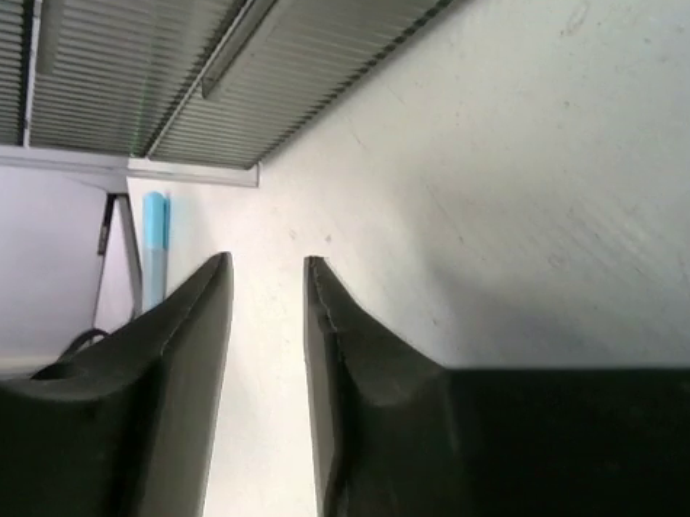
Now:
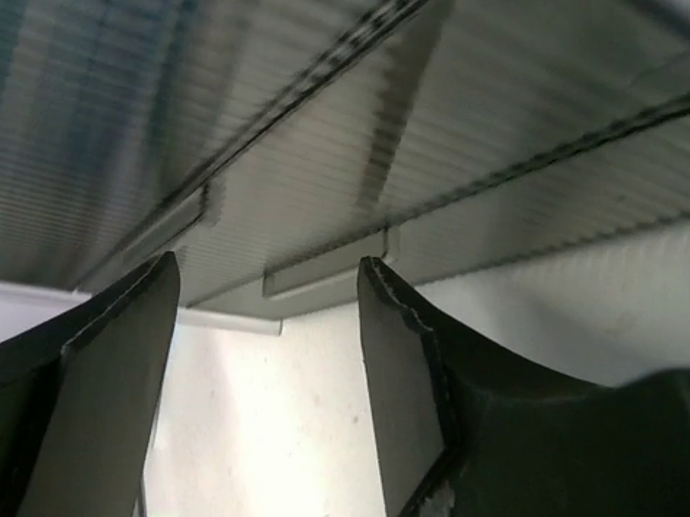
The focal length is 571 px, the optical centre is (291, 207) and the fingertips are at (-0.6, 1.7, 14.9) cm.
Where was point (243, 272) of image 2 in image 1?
[180, 79]
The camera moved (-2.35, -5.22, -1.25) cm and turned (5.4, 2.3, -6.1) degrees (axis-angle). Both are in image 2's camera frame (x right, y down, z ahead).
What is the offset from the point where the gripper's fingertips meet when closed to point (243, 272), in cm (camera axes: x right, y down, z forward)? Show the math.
Same point in image 1: (180, 79)
Lens distortion: small
Corrected for the turn = (180, 79) rotated by (-5.4, -2.3, 6.1) degrees = (170, 122)
Parallax in y = 122 − 272 = -150 px
Pixels from centre = 122 − 207 = -85 px
Depth = (focal length × move down − pixels from centre × move ahead) ÷ parallax = (571 × (-5.22) − (-85) × (-1.25)) ÷ (-150) = (-2980.62 − 106.25) ÷ (-150) = -3086.87 ÷ (-150) = 20.6 cm
Right of the camera = (x − centre x) × depth ÷ focal length = (243 − 291) × 20.6 ÷ 571 = -1.7 cm
Down from the camera = (y − centre y) × depth ÷ focal length = (272 − 207) × 20.6 ÷ 571 = 2.3 cm
Offset = (right, down, depth) − fingertips = (-1.7, 2.3, 20.6) − (-0.6, 1.7, 14.9) = (-1.1, 0.6, 5.7) cm
Would closing now pinch that exact spot? no
